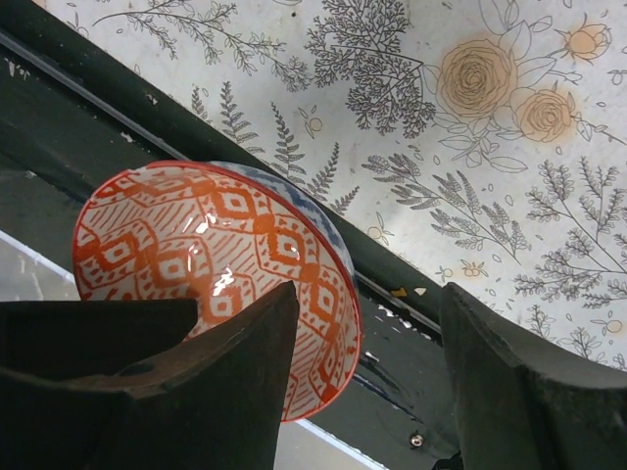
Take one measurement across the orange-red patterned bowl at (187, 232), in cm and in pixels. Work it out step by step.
True size ≈ 11.1 cm
Opposite edges: (93, 194), (358, 354)
Size in pixels = sqrt((358 - 93)^2 + (354 - 194)^2) = 310 px
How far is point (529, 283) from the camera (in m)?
0.259
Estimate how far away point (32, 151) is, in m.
0.275
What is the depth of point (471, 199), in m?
0.245
